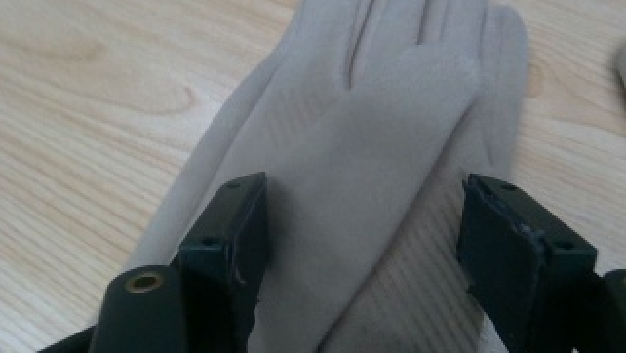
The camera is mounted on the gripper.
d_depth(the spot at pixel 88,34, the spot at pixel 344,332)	68mm
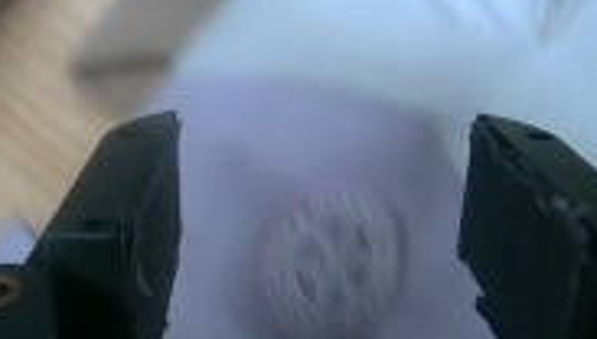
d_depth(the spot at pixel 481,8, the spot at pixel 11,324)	73mm
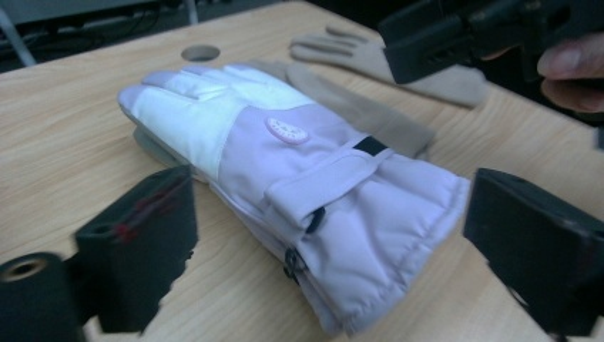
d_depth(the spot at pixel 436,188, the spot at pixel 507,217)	92mm
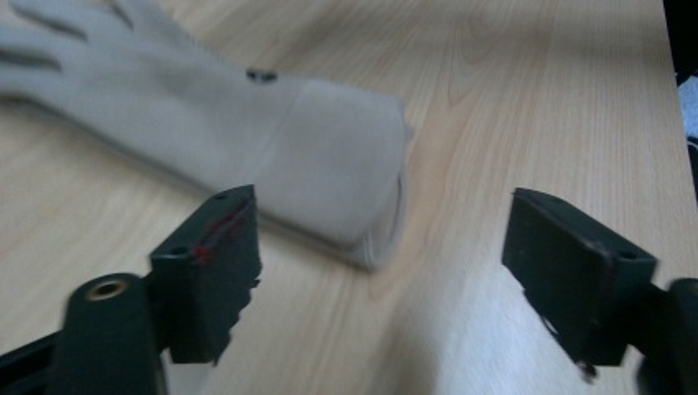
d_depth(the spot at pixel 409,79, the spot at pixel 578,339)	150mm
